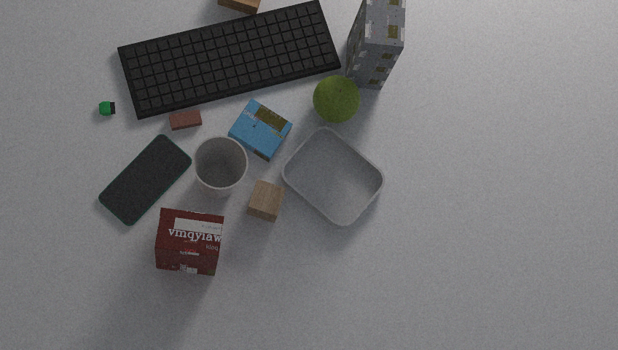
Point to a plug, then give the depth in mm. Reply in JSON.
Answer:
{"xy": [106, 108], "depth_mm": 1686}

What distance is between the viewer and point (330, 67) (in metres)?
1.75

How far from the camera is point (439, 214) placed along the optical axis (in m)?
1.72

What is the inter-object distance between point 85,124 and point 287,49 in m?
0.36

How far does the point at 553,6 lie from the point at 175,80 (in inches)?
27.48

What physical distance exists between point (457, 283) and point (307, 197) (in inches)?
11.21

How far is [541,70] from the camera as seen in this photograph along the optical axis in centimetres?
181.8

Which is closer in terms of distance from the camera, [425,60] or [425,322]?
[425,322]

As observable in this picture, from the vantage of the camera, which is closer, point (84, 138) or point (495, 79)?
point (84, 138)

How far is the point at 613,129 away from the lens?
180.5 cm

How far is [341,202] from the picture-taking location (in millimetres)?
1701

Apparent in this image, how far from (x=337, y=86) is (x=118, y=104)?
1.200 feet

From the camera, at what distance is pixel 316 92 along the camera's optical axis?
1695mm

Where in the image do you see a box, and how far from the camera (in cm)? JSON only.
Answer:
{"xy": [260, 130], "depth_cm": 169.3}

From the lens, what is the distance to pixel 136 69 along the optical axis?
1705 mm

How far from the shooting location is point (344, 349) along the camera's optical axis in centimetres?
163.8

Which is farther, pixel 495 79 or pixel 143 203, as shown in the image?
pixel 495 79

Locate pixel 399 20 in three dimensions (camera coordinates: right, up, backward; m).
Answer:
(0.142, 0.242, -1.599)

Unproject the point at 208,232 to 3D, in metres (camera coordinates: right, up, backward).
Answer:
(-0.148, -0.084, -1.498)
